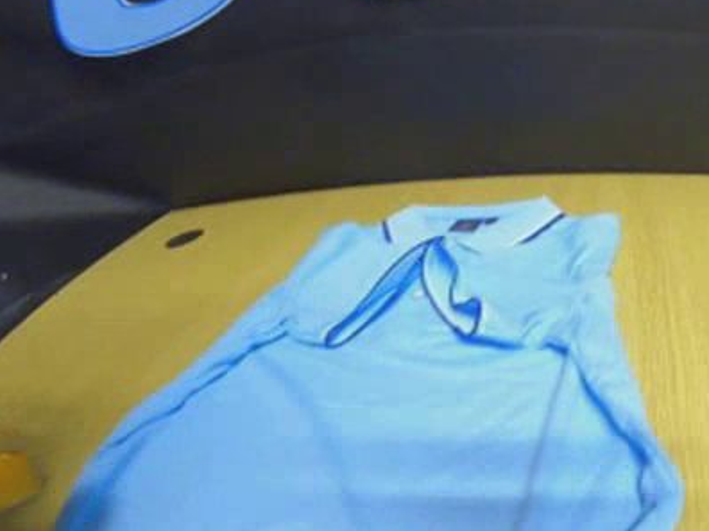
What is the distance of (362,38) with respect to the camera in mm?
592

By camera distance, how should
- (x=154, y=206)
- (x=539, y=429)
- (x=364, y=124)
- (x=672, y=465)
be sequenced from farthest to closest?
(x=154, y=206)
(x=364, y=124)
(x=539, y=429)
(x=672, y=465)

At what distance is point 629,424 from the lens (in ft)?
0.81

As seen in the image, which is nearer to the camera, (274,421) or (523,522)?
(523,522)

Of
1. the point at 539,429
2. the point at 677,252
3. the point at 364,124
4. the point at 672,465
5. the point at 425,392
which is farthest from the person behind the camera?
the point at 364,124

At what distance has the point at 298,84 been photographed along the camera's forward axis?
2.201ft

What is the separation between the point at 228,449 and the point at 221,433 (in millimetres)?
20

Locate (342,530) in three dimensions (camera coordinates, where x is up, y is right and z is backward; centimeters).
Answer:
(-15.2, -1.6, -25.4)

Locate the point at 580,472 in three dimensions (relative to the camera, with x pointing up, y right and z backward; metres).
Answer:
(-0.119, 0.111, -0.238)

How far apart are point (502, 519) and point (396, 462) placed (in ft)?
0.25

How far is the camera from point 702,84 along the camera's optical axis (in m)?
0.49

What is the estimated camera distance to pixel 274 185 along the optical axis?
818 mm

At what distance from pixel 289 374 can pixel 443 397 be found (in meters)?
0.13

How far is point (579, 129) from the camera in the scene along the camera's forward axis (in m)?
0.60

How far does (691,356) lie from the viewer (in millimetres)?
290

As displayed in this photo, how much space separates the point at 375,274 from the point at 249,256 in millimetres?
226

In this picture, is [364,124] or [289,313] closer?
[289,313]

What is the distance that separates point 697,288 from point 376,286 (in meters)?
0.26

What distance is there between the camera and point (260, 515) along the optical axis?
0.915ft

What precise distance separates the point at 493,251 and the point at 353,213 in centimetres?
24.0

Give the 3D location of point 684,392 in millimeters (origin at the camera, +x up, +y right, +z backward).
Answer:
(-81, 190, -264)

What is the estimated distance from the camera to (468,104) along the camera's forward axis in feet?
2.06
